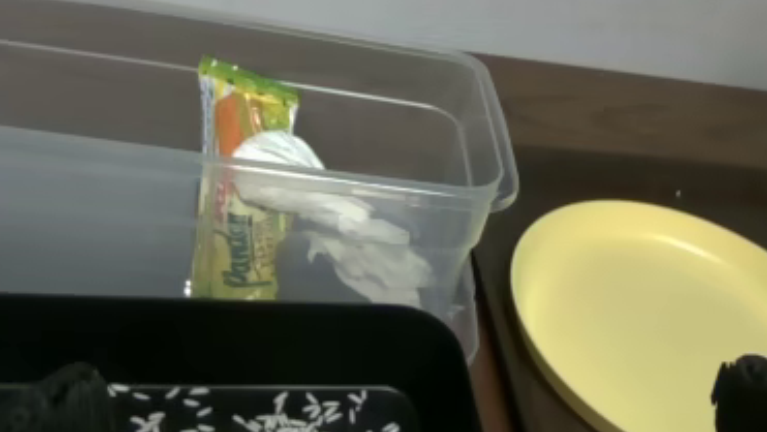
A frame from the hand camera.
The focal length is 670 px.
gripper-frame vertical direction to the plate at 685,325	down
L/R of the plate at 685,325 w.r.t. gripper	right
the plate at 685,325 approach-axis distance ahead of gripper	8.2 in
